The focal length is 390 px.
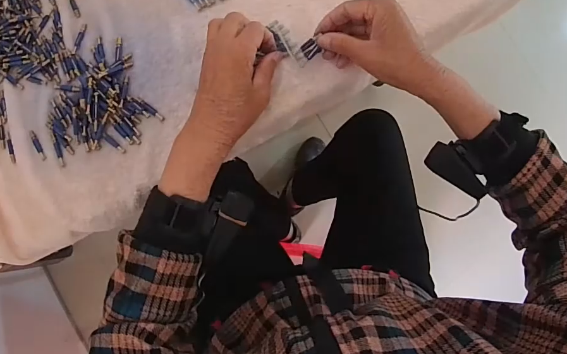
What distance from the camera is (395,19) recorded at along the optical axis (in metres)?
0.31

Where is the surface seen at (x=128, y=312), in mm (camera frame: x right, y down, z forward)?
(-134, 126, 314)

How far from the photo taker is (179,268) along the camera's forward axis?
0.33m

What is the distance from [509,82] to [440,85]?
1.16m

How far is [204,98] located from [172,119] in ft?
0.20

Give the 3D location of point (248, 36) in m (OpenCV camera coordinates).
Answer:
(-0.032, -0.127, 0.336)

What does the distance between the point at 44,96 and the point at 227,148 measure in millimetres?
231

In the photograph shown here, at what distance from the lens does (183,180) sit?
33.1 centimetres

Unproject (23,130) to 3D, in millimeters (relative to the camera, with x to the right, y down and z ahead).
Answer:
(-295, -43, 369)

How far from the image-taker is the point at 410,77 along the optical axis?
1.039 feet

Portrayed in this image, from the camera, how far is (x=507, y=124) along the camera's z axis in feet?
1.02

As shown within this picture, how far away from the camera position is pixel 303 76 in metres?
0.38

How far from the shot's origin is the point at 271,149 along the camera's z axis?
3.729 feet

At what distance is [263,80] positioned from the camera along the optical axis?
0.36 m

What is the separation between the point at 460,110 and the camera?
315 millimetres

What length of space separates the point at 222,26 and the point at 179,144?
119 mm
